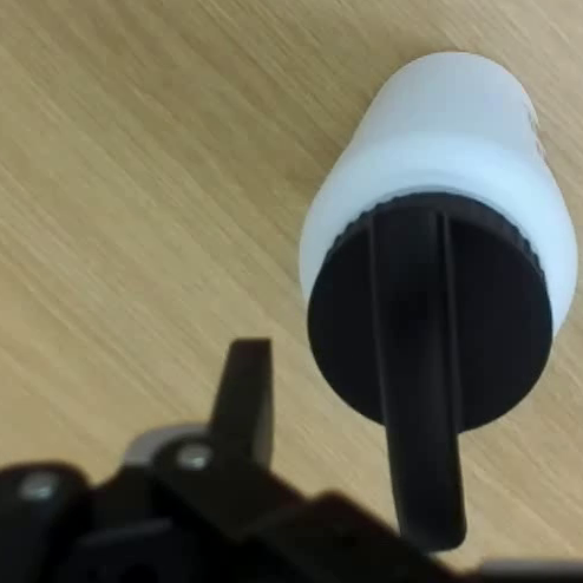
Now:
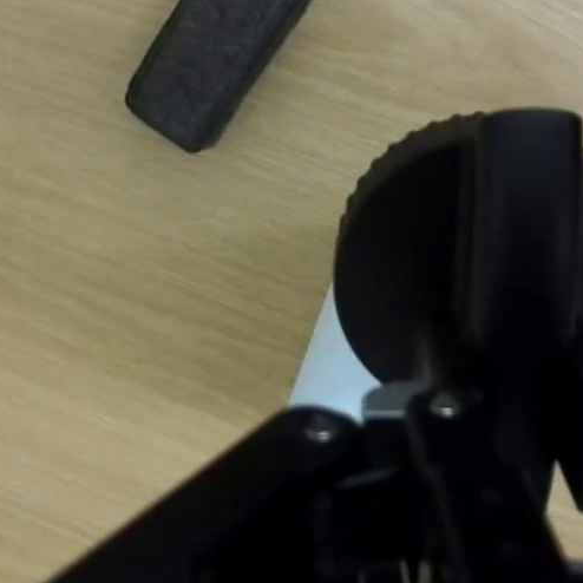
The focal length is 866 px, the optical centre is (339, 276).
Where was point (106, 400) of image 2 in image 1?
[90, 117]
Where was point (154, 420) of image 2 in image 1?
[130, 158]
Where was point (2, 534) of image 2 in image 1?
out of view
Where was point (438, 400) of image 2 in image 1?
on the gripper
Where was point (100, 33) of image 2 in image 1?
out of view
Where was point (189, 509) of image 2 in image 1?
on the gripper
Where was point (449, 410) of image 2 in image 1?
on the gripper
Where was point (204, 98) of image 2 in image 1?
out of view
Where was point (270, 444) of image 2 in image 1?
on the gripper
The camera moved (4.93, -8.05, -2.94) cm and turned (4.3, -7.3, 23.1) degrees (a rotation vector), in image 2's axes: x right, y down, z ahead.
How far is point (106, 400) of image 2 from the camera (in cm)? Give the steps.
Match in image 1: (90, 117)
Lens distortion: small
With the camera's turn undone = (90, 117) rotated by (-4.3, 7.3, -23.1) degrees = (177, 270)
Disparity in y = 270 − 400 = -130 px
Pixels from centre = 270 − 276 = -6 px
Depth = (focal length × move down − pixels from centre × move ahead) / disparity = (866 × (-8.05) − (-6) × (-2.94)) / (-130) = (-6971.3 − 17.64) / (-130) = -6988.94 / (-130) = 53.8 cm
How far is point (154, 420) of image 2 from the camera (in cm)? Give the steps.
Match in image 1: (130, 158)
Lens distortion: small
With the camera's turn undone = (130, 158) rotated by (-4.3, 7.3, -23.1) degrees = (226, 291)
Disparity in y = 291 − 420 = -129 px
Pixels from centre = 291 − 276 = 15 px
Depth = (focal length × move down − pixels from centre × move ahead) / disparity = (866 × (-8.05) − 15 × (-2.94)) / (-129) = (-6971.3 − (-44.1)) / (-129) = -6927.2 / (-129) = 53.7 cm
